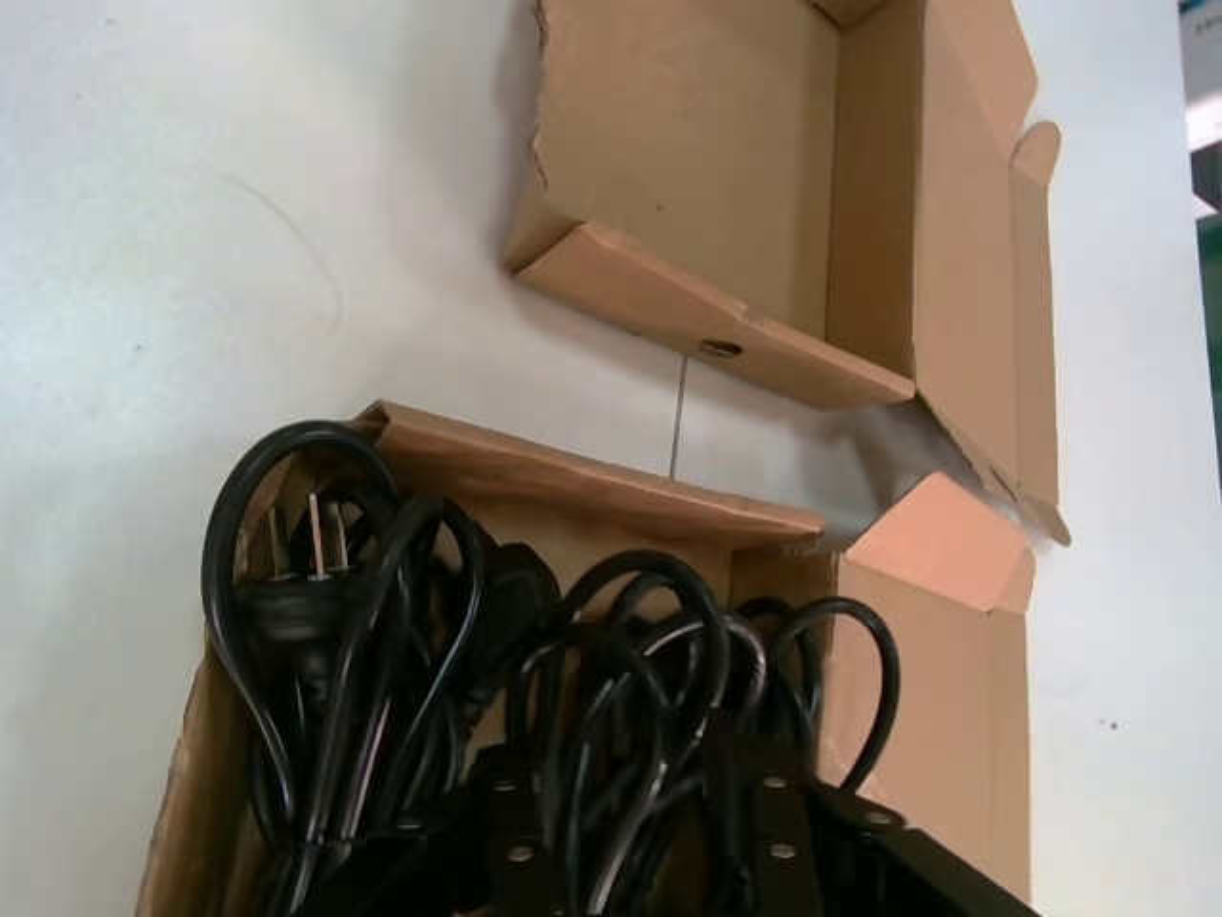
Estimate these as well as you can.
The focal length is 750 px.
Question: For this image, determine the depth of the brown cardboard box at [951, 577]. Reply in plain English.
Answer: Maybe 13.4 inches.

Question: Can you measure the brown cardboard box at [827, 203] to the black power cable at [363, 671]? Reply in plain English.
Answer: About 12.9 inches, straight-line.

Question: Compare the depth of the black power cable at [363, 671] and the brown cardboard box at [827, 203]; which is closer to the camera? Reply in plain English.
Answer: The black power cable is in front.

